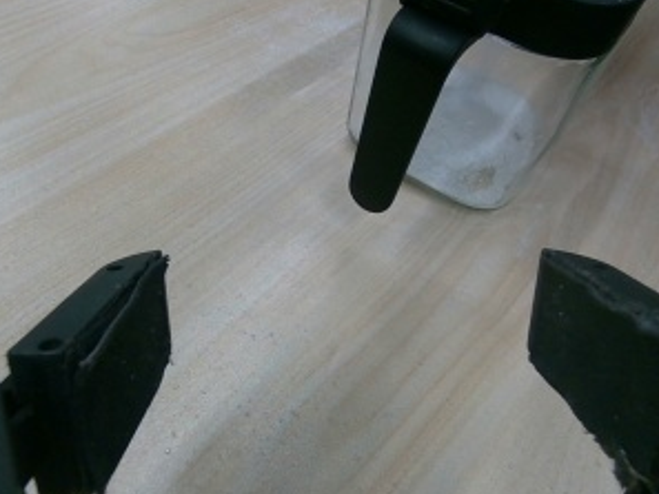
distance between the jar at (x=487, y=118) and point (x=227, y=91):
114 millimeters
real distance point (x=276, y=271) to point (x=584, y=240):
116 millimeters
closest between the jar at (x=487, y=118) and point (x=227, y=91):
the jar at (x=487, y=118)
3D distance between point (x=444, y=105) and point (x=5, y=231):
150 millimeters
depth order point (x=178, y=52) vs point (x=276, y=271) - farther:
point (x=178, y=52)
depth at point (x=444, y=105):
155 millimeters
